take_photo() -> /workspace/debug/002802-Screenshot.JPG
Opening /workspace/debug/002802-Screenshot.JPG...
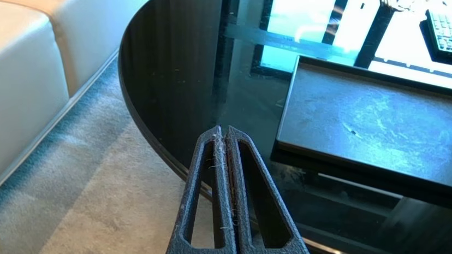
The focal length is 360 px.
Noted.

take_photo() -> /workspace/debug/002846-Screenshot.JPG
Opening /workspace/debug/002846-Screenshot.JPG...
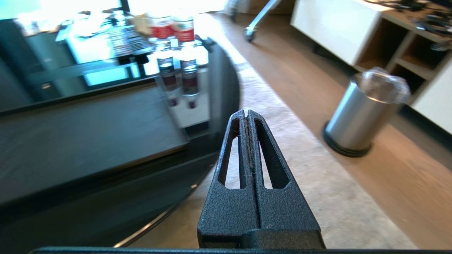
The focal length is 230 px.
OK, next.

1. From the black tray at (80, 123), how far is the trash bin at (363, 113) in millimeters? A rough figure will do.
927 mm
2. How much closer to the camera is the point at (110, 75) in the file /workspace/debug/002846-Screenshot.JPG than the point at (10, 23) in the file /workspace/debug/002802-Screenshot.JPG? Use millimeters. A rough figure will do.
149 mm
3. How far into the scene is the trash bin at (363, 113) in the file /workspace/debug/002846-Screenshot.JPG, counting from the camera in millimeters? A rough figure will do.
885 mm
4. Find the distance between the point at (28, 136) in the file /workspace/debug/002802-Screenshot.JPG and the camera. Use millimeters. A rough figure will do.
876 mm
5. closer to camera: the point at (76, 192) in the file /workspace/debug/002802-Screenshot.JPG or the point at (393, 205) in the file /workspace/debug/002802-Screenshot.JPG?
the point at (393, 205) in the file /workspace/debug/002802-Screenshot.JPG
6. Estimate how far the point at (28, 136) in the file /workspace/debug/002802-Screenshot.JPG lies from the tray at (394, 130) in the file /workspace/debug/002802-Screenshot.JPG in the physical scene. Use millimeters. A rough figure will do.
823 mm
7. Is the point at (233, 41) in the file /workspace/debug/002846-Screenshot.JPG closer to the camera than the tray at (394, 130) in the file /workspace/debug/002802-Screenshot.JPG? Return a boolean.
false
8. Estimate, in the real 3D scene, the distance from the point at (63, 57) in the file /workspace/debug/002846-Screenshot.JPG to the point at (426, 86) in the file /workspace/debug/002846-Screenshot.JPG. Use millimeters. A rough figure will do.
1435 mm
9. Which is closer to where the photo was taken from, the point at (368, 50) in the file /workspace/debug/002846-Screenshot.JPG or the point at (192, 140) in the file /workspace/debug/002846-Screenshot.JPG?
the point at (192, 140) in the file /workspace/debug/002846-Screenshot.JPG
